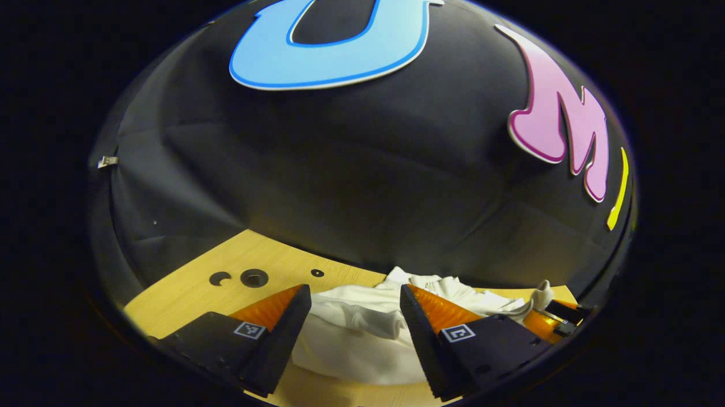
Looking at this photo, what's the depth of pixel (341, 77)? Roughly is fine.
The distance from the camera to pixel (341, 77) comes out to 0.15 m.
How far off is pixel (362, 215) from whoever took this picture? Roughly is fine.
From the viewpoint of this photo, pixel (362, 215) is 0.25 m away.
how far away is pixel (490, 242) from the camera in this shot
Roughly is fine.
The range from the camera to pixel (490, 242) is 0.23 m.
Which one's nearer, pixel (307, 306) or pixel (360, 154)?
Of pixel (307, 306) and pixel (360, 154), the shallower in depth is pixel (307, 306).
